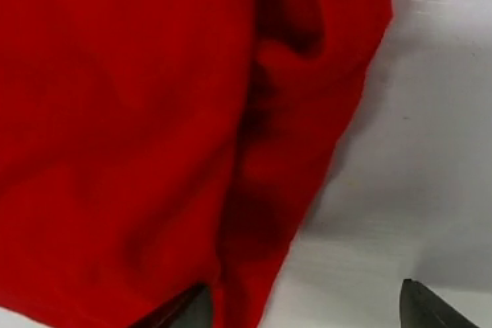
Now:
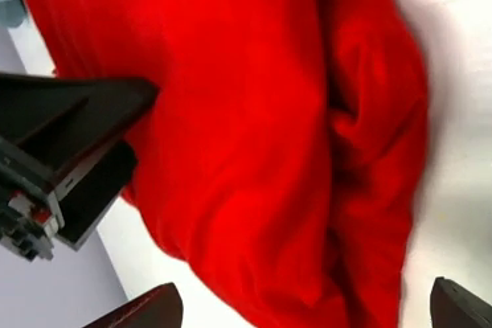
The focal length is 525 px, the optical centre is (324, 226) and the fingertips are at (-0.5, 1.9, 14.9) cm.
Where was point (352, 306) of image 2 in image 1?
[230, 285]
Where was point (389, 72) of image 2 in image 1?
out of view
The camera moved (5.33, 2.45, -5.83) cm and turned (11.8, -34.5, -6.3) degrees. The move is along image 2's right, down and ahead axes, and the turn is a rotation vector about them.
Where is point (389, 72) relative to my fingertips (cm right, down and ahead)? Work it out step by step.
Same point in image 1: out of view, so can't triangulate
Depth by eye ≈ 14.4 cm
Right of the camera = (x - centre x) * depth / focal length = (389 - 324) * 14.4 / 525 = 1.8 cm
Down from the camera = (y - centre y) * depth / focal length = (72 - 226) * 14.4 / 525 = -4.2 cm
From the fingertips = (right, down, depth) - fingertips = (1.8, -4.2, 14.4) - (-0.5, 1.9, 14.9) = (2.3, -6.1, -0.5) cm
Between the fingers? no
